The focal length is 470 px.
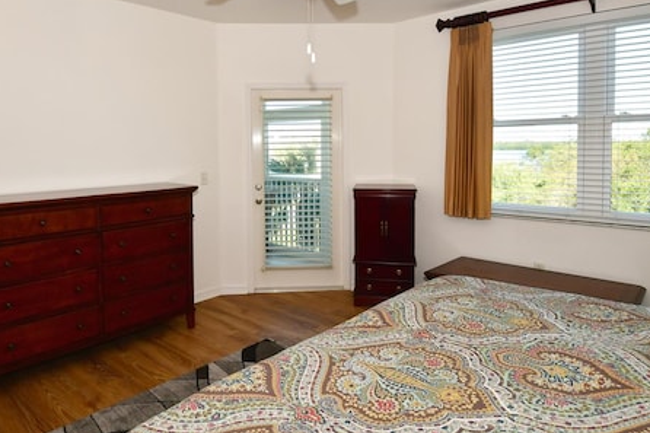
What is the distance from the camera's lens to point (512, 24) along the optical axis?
3641 mm

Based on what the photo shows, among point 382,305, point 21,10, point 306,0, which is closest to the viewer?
point 382,305

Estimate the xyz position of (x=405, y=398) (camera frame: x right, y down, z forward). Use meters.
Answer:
(0.23, 0.51, 1.36)

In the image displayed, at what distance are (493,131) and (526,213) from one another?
0.69m

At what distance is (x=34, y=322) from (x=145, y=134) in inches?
66.0

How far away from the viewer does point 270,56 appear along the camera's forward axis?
4.20 meters

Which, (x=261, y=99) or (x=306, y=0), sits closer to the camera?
(x=306, y=0)

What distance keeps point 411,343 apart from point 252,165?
2.91 metres

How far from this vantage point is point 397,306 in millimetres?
2087

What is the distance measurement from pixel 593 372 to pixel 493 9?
3.07m

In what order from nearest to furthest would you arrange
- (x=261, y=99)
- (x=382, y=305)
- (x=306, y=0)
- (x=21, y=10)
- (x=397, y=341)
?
(x=397, y=341) < (x=382, y=305) < (x=21, y=10) < (x=306, y=0) < (x=261, y=99)

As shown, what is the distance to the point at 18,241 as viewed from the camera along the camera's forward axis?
8.24 ft

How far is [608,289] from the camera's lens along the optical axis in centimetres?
317

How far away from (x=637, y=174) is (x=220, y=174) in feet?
10.6

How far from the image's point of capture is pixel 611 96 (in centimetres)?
329

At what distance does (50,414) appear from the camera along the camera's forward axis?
2.37 meters

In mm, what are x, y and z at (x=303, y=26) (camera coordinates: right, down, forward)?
(-197, -1706, 4170)

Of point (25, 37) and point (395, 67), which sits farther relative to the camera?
point (395, 67)

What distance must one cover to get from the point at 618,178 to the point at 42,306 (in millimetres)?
3791

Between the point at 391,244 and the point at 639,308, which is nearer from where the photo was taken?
the point at 639,308

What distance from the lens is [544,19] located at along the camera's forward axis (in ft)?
11.5

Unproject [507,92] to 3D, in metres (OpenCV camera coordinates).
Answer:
(1.43, -0.98, 3.77)

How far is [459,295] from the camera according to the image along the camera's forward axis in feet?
7.45
